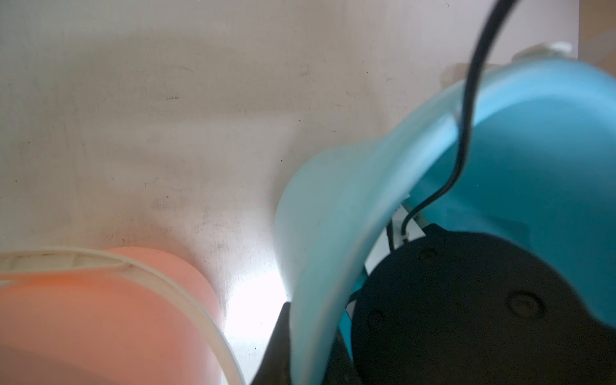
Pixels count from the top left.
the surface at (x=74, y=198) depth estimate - 201 mm
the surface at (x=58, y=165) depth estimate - 197 mm
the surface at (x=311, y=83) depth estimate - 252 mm
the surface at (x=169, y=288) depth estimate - 125 mm
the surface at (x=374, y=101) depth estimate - 274 mm
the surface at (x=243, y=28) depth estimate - 230 mm
